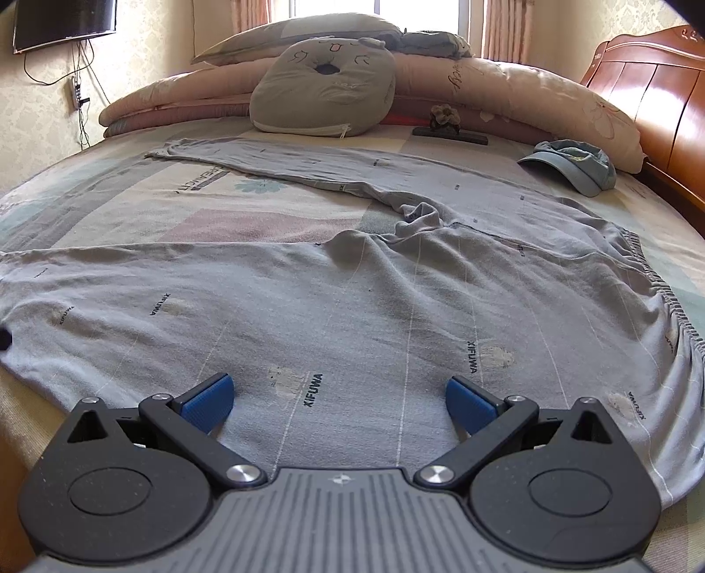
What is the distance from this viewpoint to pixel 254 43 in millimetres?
759

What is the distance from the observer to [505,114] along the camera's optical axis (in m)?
0.647

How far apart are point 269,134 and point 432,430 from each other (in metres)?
0.633

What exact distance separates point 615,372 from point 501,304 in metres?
0.091

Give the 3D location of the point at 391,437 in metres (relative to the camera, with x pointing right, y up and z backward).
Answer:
(0.020, -0.056, -0.129)

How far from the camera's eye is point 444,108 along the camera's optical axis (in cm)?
58.4

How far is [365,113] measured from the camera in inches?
21.81

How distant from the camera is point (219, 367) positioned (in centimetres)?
15.4

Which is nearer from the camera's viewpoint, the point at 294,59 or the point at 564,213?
the point at 564,213

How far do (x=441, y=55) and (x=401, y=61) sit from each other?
12.0 cm

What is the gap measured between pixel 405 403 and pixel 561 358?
0.100 metres

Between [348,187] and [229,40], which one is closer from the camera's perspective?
[348,187]

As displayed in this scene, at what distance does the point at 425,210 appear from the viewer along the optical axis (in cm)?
25.6

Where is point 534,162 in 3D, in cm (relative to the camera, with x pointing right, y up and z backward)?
(35.8, 26.4, -50.0)

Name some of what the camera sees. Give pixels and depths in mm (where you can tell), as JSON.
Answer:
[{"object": "bed", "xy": [131, 211], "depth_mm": 314}, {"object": "crotch", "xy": [419, 216]}, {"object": "cushion", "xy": [321, 92], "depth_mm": 554}, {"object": "wooden headboard", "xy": [661, 97]}]

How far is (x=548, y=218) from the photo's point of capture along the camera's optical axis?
0.295m

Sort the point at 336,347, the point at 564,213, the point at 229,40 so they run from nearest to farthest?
the point at 336,347 → the point at 564,213 → the point at 229,40

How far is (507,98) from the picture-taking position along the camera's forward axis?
23.81 inches
